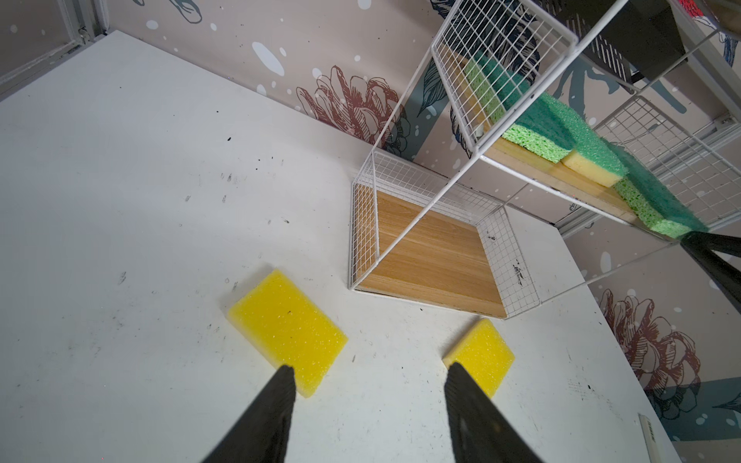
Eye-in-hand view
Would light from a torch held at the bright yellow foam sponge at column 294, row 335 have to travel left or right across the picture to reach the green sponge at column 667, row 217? right
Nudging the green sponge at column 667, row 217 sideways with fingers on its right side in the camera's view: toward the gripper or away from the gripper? toward the gripper
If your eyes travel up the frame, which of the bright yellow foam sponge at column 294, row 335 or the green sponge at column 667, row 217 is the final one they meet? the green sponge
